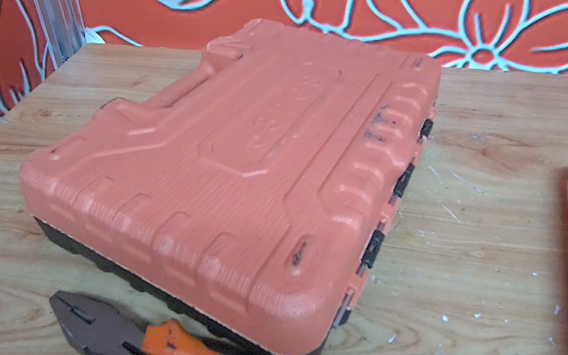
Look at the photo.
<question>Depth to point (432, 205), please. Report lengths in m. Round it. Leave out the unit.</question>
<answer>0.30</answer>
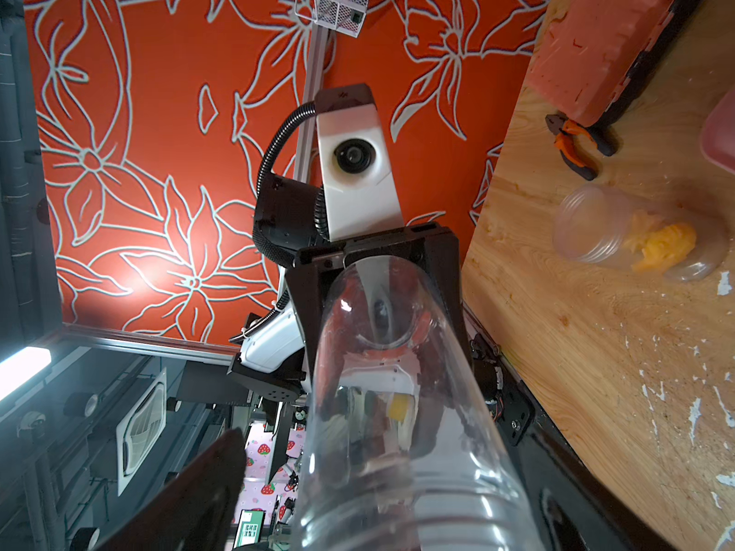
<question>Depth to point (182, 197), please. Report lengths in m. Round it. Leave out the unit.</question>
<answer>0.70</answer>
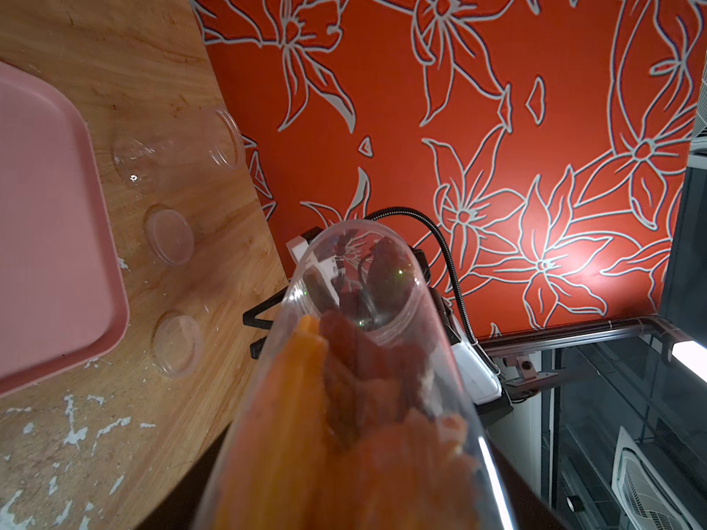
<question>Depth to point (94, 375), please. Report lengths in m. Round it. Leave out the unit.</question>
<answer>0.25</answer>
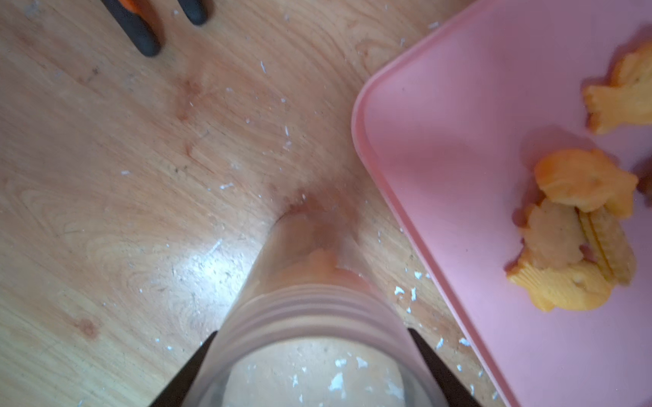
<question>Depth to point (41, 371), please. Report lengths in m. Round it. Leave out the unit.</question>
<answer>0.18</answer>
